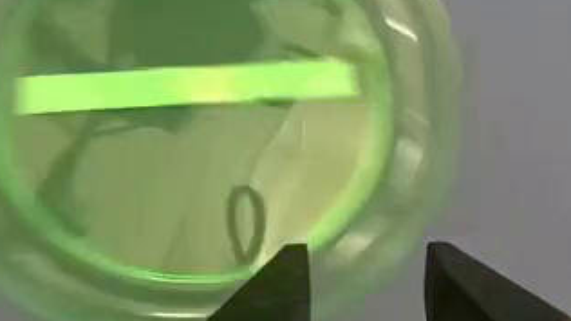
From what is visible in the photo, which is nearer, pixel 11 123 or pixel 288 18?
pixel 11 123

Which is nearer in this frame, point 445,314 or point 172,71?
point 445,314

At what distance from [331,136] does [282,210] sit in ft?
0.094

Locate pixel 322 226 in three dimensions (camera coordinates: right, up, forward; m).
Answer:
(0.011, -0.020, 0.174)

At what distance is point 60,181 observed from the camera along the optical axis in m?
0.168

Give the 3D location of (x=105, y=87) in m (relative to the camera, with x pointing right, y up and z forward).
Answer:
(-0.054, 0.022, 0.179)

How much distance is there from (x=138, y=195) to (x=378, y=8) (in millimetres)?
102

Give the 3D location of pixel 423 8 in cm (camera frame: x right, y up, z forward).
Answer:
(4.8, 5.3, 20.7)

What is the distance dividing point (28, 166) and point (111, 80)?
0.115 feet

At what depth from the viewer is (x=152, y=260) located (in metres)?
0.164

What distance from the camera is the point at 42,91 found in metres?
0.177

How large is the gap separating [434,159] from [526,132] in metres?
0.036

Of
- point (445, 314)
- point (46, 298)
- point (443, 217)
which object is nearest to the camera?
point (445, 314)

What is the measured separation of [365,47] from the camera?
19.7 centimetres

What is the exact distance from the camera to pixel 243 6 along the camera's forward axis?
0.196 metres

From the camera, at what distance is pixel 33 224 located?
163 millimetres

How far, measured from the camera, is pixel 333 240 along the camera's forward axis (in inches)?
6.80

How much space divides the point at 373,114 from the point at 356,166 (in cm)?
1.9

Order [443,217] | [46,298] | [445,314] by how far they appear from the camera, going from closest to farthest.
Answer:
[445,314] → [46,298] → [443,217]

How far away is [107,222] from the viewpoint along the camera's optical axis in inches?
6.53

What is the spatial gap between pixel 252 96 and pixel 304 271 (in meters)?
0.100

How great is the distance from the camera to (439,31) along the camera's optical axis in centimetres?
20.5

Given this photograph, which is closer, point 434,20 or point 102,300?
point 102,300
